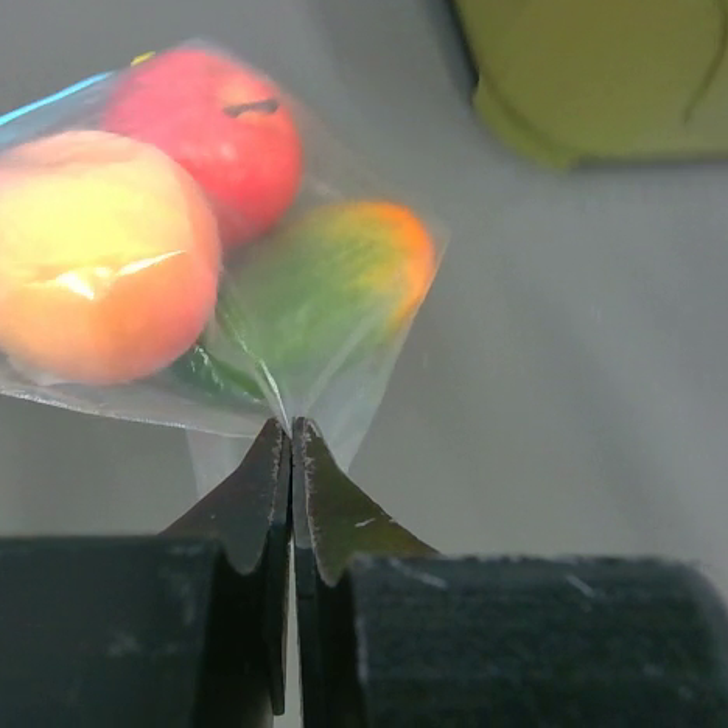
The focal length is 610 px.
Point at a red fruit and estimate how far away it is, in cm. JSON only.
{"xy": [195, 105], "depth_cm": 21.1}
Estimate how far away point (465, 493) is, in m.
0.28
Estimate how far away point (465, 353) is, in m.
0.30
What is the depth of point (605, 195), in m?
0.35
